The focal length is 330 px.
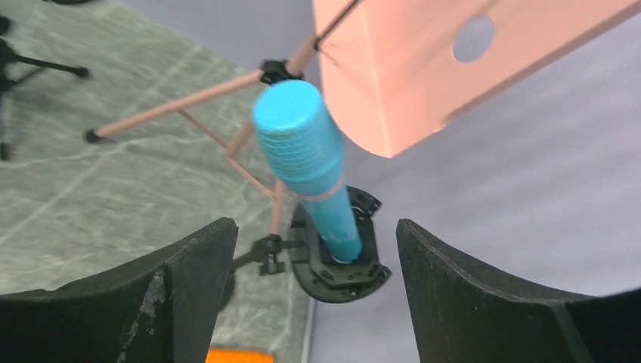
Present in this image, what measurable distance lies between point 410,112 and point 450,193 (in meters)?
0.32

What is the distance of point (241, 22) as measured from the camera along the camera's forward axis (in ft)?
2.02

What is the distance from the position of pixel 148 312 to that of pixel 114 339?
12 millimetres

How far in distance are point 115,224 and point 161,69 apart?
294 millimetres

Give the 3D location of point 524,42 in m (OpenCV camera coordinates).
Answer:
(0.075, -0.052, 0.123)

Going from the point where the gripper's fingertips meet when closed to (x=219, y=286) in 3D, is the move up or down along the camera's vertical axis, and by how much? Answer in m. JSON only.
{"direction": "down", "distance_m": 0.022}

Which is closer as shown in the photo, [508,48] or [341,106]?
[508,48]

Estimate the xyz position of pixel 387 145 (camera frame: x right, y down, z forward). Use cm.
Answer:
(3.2, -1.8, 17.5)

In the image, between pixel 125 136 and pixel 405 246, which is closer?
pixel 405 246

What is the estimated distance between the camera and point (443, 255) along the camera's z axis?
9.4 cm

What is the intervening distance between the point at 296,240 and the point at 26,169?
0.40 m

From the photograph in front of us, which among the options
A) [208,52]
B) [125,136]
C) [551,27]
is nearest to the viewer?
[551,27]

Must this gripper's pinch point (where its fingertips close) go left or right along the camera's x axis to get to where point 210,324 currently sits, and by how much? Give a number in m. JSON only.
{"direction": "left", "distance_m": 0.036}

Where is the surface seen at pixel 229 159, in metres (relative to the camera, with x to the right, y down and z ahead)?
(-0.162, -0.033, 0.546)

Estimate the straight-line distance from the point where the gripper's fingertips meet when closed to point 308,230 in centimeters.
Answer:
14.9

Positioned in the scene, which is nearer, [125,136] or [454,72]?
[454,72]

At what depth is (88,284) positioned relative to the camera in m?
0.07

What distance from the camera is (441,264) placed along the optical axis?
87 mm

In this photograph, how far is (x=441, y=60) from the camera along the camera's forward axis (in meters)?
0.15

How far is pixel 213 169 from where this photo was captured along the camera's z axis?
58.0cm

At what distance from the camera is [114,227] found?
467 millimetres

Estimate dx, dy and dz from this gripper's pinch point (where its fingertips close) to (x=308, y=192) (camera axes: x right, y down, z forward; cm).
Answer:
(-0.5, -1.1, 4.8)

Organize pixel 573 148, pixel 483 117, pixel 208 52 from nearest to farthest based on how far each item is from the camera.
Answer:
1. pixel 573 148
2. pixel 483 117
3. pixel 208 52

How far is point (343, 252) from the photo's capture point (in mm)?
288

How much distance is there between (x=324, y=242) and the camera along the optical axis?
0.29m

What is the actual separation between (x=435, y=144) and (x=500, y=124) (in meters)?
0.11

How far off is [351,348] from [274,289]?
15.8cm
